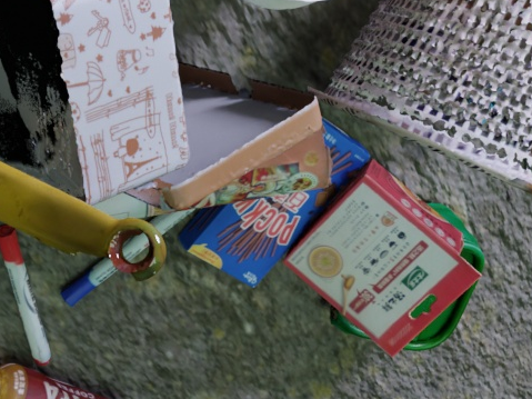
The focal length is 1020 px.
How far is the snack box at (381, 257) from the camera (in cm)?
87.0
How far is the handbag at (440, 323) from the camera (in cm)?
94.1
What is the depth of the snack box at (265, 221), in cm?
86.2
